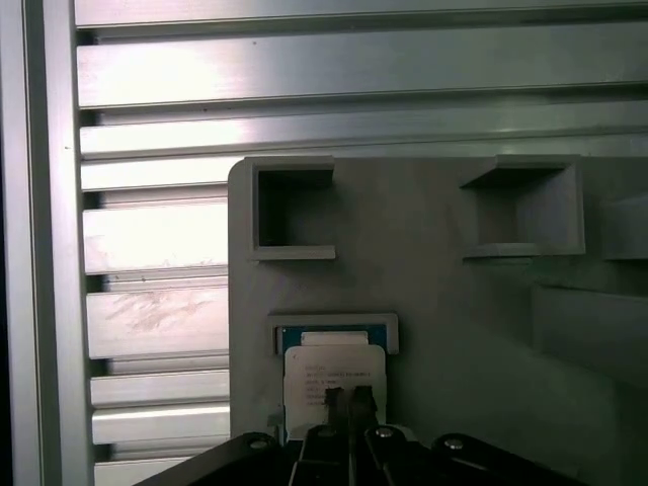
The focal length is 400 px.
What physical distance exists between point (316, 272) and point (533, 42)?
0.157m

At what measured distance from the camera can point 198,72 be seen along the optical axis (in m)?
0.193

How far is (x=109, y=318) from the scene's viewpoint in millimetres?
189

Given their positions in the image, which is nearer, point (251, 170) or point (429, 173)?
point (251, 170)

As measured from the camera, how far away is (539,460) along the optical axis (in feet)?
0.605

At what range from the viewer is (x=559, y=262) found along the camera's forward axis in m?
0.188

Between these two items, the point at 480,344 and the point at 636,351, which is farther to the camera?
the point at 480,344

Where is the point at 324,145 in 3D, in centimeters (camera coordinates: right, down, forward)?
(0.1, -4.9, 19.4)

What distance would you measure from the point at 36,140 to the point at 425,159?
18.5 centimetres

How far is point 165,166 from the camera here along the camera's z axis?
19.2cm

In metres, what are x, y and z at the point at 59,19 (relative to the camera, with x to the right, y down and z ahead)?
(-0.127, -0.110, 0.193)

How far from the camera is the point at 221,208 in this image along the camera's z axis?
0.629 ft

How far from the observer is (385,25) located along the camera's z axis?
0.197 m

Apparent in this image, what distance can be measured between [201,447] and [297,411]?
58mm

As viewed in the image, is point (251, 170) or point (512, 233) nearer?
point (251, 170)

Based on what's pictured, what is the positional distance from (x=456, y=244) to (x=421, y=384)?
66mm

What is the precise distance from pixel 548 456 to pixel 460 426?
0.044 metres

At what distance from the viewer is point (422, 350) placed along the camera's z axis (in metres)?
0.185

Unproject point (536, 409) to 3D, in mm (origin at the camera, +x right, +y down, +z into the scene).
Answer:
(100, 76, 185)

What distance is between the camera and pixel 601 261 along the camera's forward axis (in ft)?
0.619

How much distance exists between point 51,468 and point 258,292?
0.127 meters
